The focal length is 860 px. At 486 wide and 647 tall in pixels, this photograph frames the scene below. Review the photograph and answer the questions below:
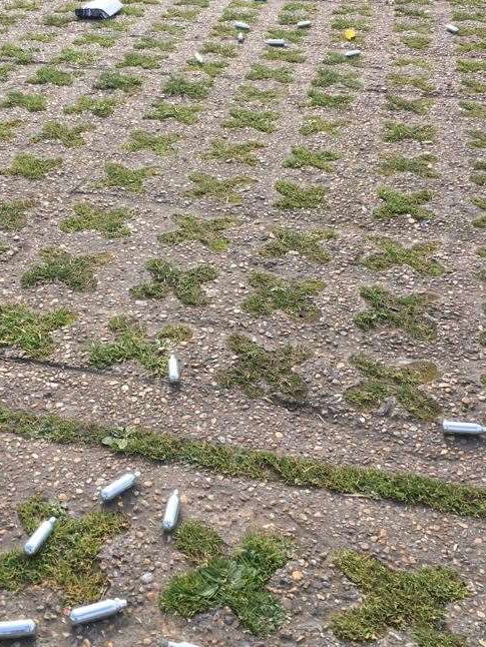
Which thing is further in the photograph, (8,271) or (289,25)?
(289,25)

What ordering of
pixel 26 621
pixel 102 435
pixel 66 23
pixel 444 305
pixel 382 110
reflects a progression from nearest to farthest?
pixel 26 621 → pixel 102 435 → pixel 444 305 → pixel 382 110 → pixel 66 23

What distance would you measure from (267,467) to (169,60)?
372cm

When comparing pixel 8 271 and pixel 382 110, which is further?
pixel 382 110

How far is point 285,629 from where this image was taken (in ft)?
7.83

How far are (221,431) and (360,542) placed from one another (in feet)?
1.99

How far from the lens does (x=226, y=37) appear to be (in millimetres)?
6137

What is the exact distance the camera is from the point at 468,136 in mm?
4895

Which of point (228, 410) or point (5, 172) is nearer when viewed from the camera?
point (228, 410)

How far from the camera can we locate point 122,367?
319 centimetres

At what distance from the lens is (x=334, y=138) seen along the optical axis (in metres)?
4.84

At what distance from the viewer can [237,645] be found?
7.67ft

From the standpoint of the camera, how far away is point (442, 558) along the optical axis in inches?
102

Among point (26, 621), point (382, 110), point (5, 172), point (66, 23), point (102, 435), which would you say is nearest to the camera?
point (26, 621)

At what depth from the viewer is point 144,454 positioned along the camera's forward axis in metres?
2.85

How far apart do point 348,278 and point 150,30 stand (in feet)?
11.1

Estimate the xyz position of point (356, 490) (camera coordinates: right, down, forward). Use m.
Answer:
(0.36, 0.52, 2.78)

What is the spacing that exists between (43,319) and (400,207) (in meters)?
1.84

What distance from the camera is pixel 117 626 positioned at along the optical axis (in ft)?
7.73

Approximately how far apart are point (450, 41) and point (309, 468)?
171 inches

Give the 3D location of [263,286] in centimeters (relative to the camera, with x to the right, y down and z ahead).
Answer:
(8, -15, 364)

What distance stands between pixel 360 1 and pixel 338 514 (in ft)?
17.4

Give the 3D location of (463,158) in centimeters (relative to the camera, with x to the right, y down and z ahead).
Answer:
(119, -89, 467)
